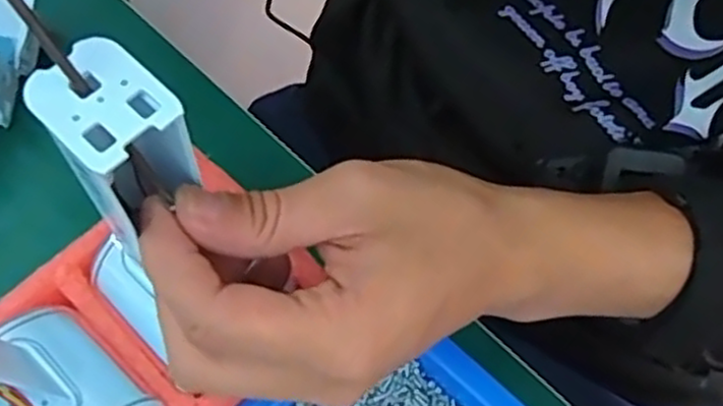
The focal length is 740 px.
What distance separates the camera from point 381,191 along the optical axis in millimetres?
209

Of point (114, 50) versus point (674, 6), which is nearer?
point (114, 50)

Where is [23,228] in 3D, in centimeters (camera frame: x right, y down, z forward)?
(-16.0, 1.2, 34.7)

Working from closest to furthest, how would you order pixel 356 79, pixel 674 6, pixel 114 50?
1. pixel 114 50
2. pixel 674 6
3. pixel 356 79

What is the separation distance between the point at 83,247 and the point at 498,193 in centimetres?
16.2

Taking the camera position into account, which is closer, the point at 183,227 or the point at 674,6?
the point at 183,227

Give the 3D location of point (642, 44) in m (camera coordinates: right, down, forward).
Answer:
(0.110, -0.062, 0.298)

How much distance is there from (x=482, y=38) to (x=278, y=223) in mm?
191

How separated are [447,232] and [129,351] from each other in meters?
0.13

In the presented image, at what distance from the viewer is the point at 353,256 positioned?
202 mm

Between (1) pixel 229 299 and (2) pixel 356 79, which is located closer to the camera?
(1) pixel 229 299

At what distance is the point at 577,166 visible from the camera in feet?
0.96

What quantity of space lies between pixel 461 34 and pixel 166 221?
0.22 meters

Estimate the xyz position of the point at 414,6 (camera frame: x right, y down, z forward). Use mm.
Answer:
(27, -101, 390)

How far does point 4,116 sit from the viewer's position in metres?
0.36

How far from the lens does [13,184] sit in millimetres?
354

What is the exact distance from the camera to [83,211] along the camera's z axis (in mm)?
354

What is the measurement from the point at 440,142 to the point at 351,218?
0.18 metres

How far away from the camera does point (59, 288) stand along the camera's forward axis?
0.918 feet

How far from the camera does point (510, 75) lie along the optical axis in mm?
348

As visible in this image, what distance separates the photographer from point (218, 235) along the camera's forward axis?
198mm

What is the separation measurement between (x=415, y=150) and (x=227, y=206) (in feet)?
0.67

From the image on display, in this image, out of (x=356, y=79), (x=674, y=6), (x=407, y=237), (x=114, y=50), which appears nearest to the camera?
(x=114, y=50)
